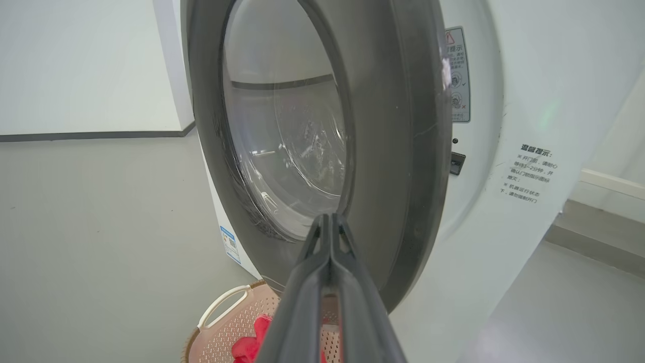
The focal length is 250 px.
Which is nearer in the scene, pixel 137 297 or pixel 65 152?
pixel 137 297

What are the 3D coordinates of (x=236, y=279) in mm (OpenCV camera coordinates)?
(-218, 267, 650)

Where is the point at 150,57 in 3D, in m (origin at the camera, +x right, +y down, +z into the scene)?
(-0.797, -0.575, 1.155)

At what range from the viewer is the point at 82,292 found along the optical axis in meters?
0.582

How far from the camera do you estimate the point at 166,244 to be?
0.747m

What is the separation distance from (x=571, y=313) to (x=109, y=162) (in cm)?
183.7

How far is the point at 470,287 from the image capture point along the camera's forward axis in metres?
0.247

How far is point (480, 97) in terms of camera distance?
0.199 m

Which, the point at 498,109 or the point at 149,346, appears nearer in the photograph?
the point at 498,109

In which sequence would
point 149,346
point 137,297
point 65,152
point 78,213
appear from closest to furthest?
point 149,346 < point 137,297 < point 78,213 < point 65,152

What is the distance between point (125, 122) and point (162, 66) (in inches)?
14.58

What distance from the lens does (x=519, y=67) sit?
16.8 cm

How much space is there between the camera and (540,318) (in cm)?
59.3

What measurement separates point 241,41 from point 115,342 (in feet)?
2.069

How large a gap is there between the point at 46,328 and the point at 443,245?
799 millimetres

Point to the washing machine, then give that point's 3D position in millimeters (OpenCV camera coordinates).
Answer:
[504, 75], at (139, -76, 179)

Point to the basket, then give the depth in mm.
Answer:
(227, 327), 433 mm

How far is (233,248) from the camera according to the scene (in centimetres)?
64.4

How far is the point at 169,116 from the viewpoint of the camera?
1.298m
